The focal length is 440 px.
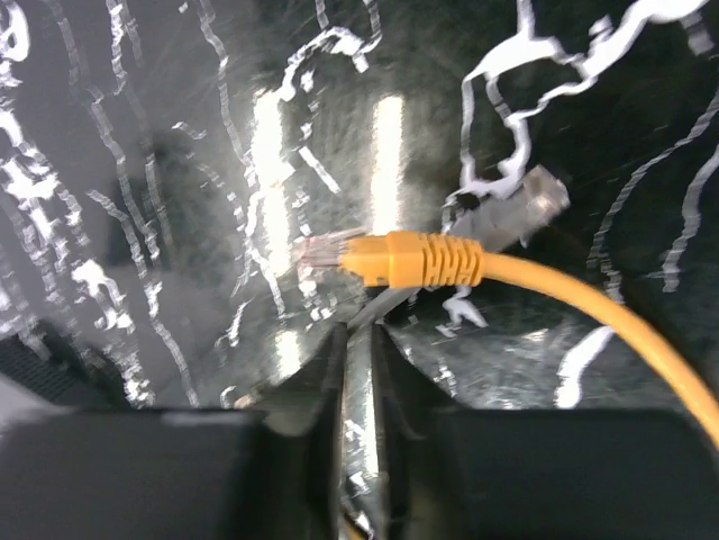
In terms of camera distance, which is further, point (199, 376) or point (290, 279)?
point (199, 376)

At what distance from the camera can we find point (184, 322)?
208 millimetres

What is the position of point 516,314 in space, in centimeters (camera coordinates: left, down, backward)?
(-4.5, 1.2, -13.0)

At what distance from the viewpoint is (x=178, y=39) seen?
0.14m

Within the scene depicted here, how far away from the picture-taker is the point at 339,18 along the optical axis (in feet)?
0.37

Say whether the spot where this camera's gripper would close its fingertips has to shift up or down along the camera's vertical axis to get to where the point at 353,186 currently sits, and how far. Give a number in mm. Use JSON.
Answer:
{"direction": "up", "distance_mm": 46}

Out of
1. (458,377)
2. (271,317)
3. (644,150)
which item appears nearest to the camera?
(644,150)

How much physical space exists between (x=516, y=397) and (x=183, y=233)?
0.14 metres

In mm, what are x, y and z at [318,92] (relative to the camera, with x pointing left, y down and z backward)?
(13, -51, -124)

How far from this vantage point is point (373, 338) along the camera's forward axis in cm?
13.0

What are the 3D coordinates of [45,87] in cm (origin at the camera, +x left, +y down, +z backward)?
(12.7, -7.4, -17.3)

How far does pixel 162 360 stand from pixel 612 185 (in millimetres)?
223

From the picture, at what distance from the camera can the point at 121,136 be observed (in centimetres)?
16.7

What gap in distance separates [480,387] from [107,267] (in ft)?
0.60

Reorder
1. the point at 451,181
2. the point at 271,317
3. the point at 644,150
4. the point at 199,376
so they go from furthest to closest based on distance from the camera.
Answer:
the point at 199,376 → the point at 271,317 → the point at 451,181 → the point at 644,150

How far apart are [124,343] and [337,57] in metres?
0.20

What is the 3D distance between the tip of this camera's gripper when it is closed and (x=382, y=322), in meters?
0.01

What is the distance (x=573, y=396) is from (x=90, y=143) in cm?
20.2

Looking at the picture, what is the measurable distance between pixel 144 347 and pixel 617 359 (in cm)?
22.3

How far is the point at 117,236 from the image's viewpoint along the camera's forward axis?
0.654ft

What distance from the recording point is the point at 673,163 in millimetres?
96

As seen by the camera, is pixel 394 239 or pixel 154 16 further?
pixel 154 16

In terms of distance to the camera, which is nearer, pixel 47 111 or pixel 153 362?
pixel 47 111

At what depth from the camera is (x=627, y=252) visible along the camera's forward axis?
10.8 cm

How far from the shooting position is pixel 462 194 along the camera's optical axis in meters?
0.12

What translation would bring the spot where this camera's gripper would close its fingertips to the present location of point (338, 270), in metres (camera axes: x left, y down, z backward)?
(0.007, -0.021, -0.002)

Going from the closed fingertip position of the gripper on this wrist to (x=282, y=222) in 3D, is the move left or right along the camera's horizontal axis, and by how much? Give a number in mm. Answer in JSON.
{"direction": "left", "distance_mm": 26}
